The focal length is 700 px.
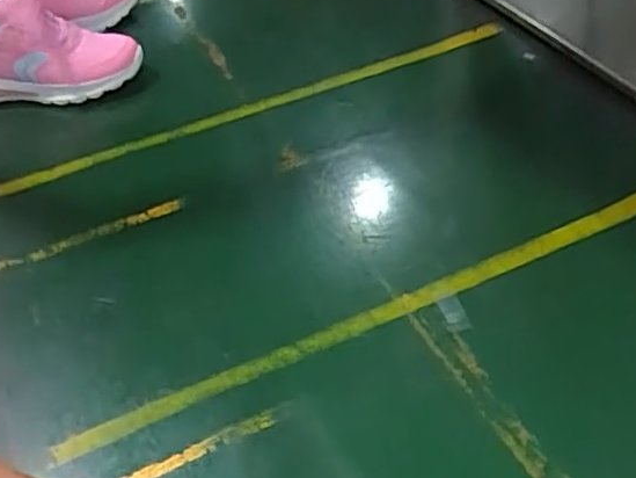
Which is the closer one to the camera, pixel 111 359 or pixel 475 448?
pixel 475 448

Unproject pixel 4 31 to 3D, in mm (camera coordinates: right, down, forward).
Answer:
(-374, -246, 810)

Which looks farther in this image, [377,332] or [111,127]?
[111,127]

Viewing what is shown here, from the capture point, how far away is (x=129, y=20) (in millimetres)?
1004

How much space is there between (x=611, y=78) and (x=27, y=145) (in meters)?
0.78

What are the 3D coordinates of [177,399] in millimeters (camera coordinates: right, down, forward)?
(-119, 135, 594)

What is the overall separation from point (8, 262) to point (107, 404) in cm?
20.4

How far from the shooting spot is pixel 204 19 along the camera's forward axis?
107.5 cm

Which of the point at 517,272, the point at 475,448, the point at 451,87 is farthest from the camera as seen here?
the point at 451,87

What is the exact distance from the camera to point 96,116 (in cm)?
88.2

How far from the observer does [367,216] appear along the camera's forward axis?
0.73 meters

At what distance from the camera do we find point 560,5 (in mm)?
1122

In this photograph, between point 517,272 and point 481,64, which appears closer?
point 517,272

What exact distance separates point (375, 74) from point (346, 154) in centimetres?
16.4

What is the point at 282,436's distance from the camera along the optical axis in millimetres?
563

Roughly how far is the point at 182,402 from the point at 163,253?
7.13 inches

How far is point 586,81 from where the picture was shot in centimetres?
86.1

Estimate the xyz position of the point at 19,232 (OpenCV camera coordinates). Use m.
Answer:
(-0.319, -0.007, 0.737)

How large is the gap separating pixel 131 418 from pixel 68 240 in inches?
8.45

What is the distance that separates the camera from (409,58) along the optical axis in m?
0.92

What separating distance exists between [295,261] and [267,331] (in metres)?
0.09

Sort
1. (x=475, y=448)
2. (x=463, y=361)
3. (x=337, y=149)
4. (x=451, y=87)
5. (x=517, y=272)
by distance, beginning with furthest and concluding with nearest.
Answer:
1. (x=451, y=87)
2. (x=337, y=149)
3. (x=517, y=272)
4. (x=463, y=361)
5. (x=475, y=448)

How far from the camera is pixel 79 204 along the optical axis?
0.78 m
